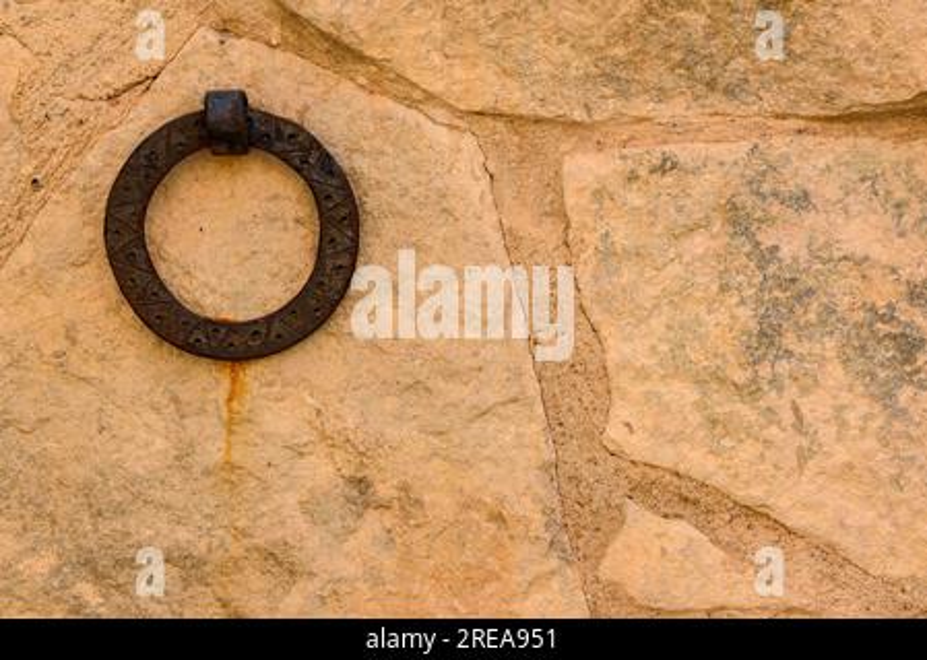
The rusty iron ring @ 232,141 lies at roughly 1.27 metres from the camera.
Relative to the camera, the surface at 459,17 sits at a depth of 1.30 metres.
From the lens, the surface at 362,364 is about 1.30 metres away.
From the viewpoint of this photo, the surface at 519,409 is 1.30 metres away.
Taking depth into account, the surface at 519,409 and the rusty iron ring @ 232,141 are 0.23 metres apart.
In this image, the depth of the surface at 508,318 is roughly 1.30 metres.
